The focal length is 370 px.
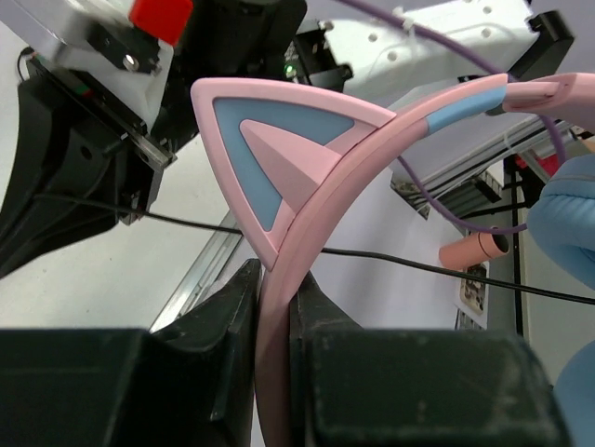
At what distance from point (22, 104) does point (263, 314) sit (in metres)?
0.164

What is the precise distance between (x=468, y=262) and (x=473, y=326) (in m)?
0.150

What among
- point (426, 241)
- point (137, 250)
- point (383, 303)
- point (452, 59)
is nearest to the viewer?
point (452, 59)

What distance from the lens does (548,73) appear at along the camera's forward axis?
342mm

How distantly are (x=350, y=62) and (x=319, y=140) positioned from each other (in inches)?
8.55

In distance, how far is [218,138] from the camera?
96 millimetres

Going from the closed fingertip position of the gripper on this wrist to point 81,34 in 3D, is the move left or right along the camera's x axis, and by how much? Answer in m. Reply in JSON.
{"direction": "left", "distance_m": 0.072}

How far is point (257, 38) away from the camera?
21.1 cm

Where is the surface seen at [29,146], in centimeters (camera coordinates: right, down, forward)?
(-13.5, -4.1, 18.6)

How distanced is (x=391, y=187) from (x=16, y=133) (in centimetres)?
70.1

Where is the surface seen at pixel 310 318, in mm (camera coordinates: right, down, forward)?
(5, 22, 87)

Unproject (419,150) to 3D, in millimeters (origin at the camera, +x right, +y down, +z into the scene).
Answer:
(275, -163, 774)

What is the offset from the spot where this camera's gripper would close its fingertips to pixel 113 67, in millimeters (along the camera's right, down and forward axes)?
(-71, -86, 8)

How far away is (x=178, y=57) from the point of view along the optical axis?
22.1 centimetres

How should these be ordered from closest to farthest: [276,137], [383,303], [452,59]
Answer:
1. [276,137]
2. [452,59]
3. [383,303]

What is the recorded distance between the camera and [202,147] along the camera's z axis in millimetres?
596

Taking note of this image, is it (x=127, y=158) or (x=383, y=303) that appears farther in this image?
(x=383, y=303)

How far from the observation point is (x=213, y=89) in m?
0.094

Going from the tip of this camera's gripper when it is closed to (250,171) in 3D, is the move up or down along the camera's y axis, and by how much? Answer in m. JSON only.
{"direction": "up", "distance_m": 0.032}

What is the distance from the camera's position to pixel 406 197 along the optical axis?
85.9 cm

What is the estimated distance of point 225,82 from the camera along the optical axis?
9.3 cm

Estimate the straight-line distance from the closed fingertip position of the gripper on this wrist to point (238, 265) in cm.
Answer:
41.0

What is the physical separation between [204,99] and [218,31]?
0.417ft

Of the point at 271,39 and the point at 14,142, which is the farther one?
the point at 14,142

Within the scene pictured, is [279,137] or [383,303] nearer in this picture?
[279,137]

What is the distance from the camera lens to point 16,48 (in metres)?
0.487

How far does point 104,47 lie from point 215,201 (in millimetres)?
436
